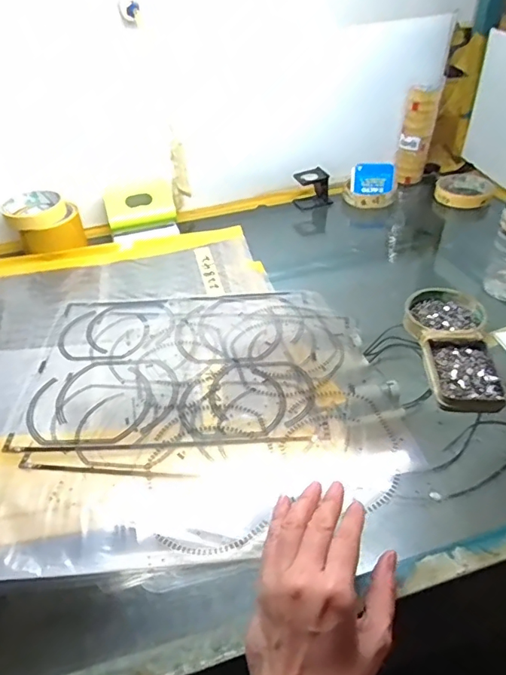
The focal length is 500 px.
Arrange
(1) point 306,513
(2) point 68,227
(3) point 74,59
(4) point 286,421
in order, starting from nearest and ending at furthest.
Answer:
1. (1) point 306,513
2. (4) point 286,421
3. (2) point 68,227
4. (3) point 74,59

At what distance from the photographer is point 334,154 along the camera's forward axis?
3.140ft

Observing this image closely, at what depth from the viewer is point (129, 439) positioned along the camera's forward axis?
0.446 metres

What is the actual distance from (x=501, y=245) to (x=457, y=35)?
1.683 ft

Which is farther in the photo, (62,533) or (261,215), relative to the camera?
(261,215)

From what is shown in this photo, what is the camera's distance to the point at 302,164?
3.331 feet

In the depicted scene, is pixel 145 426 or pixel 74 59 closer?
pixel 145 426

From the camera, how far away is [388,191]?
2.700ft

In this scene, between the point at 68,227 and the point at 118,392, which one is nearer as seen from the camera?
the point at 118,392

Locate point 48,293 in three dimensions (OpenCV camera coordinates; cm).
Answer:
(-26.8, -5.8, 64.5)

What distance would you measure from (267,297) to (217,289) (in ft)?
0.214

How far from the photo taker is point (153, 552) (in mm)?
366

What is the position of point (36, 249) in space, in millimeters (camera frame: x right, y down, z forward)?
(-315, -128, 718)

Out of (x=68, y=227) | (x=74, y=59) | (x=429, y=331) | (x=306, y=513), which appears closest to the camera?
(x=306, y=513)

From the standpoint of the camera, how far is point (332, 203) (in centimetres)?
84.9

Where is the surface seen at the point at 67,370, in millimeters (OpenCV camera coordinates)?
(-197, 35, 522)

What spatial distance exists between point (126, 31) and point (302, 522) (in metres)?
0.799

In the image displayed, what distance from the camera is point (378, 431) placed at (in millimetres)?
658

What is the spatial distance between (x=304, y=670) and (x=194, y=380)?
0.272 metres

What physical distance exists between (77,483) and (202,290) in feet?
0.968

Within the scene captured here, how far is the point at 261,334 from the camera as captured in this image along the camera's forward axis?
0.559 metres

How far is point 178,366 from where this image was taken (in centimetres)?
52.4

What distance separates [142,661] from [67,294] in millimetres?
446
